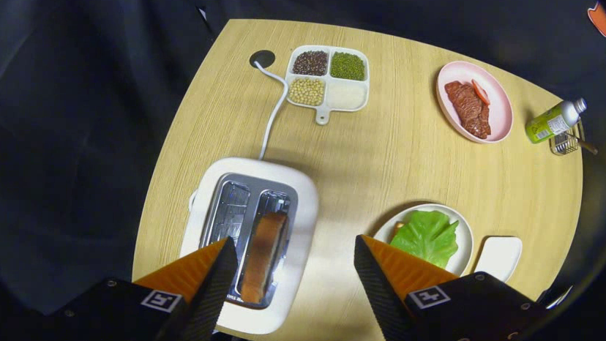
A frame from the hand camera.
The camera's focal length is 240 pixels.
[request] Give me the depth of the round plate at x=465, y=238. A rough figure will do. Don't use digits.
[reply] thirty-three centimetres
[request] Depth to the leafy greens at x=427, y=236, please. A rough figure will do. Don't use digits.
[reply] thirty-three centimetres
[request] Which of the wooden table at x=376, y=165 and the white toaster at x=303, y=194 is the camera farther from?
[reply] the wooden table
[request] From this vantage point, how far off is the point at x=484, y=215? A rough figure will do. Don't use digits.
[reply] thirty-six centimetres
